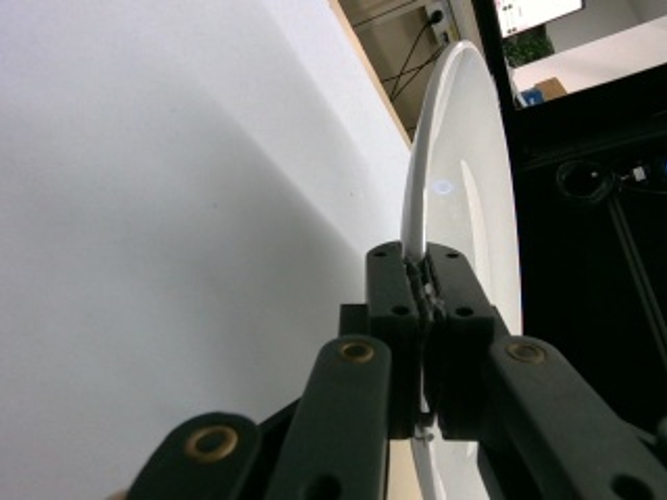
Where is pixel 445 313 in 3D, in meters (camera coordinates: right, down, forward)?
(0.021, 0.012, 0.083)

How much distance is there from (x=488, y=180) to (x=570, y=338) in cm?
108.2

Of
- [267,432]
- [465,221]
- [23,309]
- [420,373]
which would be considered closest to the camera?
[267,432]

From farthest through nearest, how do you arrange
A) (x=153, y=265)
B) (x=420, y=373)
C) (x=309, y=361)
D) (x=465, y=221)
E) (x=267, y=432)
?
(x=465, y=221) > (x=309, y=361) > (x=153, y=265) > (x=420, y=373) > (x=267, y=432)

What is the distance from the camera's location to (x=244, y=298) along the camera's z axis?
0.179 m

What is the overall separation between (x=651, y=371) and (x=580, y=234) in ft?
1.266

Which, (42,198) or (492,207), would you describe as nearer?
(42,198)

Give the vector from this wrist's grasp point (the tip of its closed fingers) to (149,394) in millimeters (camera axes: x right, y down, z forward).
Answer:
(-72, 33, 20)

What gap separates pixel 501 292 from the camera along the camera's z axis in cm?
26.7

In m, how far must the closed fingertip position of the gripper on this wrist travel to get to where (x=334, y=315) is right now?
0.138

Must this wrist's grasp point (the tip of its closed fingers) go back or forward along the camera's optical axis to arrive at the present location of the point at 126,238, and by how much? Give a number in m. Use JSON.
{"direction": "forward", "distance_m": 0.024}

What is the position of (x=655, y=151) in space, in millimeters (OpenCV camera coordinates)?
(809, -249, 1060)

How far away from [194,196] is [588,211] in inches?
47.58

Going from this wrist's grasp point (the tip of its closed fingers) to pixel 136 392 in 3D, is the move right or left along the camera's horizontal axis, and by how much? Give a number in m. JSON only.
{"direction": "left", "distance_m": 0.074}

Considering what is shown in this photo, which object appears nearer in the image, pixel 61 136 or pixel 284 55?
pixel 61 136

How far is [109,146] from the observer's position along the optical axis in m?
0.139

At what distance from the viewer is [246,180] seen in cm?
19.8

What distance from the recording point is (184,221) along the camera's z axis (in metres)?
0.160

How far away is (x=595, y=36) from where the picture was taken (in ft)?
6.874

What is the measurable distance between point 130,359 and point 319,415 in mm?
89

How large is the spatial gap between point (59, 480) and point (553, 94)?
1918 millimetres

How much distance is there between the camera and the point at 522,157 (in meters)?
1.219

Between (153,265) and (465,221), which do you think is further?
(465,221)

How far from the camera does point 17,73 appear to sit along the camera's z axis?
0.119m

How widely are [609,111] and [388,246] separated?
1.241m

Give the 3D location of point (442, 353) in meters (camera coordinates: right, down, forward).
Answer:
(0.021, 0.019, 0.083)

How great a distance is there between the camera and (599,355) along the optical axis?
3.658 feet
